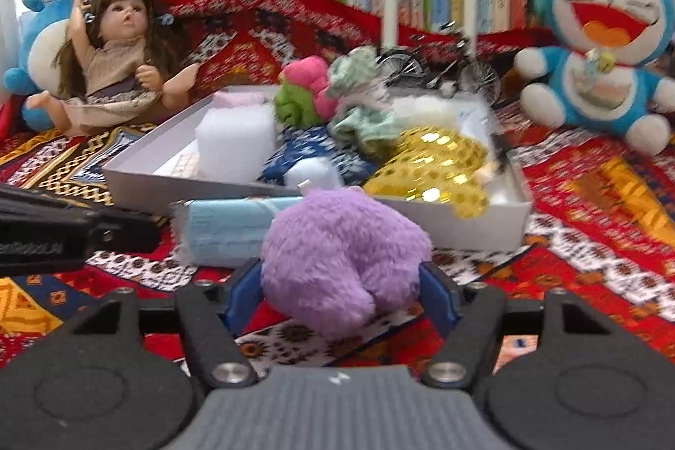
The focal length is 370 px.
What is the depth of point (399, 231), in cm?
14.2
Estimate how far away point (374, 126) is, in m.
0.258
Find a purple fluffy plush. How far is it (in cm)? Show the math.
Position in the image: (340, 258)
Edges: (271, 223), (410, 304)
Apparent size = sqrt((410 - 271)^2 + (304 - 223)^2) = 161 px
True size ≈ 6.2 cm
Distance = focal length * true size / apparent size = 370 * 6.2 / 161 = 14.2 cm
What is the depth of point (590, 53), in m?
0.332
